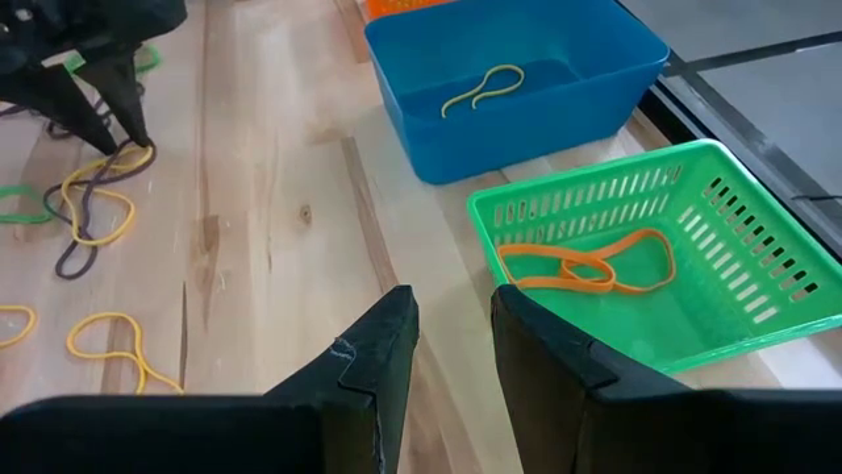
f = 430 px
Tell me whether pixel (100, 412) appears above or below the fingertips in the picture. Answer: Pixel (100, 412) appears below the fingertips in the picture.
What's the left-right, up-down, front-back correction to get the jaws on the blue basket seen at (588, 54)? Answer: It's 12.9 cm right, 6.9 cm up and 28.6 cm forward.
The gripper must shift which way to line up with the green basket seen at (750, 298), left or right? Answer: Pretty sure it's right.
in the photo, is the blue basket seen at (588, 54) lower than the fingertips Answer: No.
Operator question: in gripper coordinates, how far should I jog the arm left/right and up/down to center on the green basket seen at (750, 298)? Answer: The alignment correction needed for the green basket seen at (750, 298) in gripper coordinates is 16.8 cm right and 5.8 cm down.
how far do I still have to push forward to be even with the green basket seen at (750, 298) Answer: Still 10.7 cm.
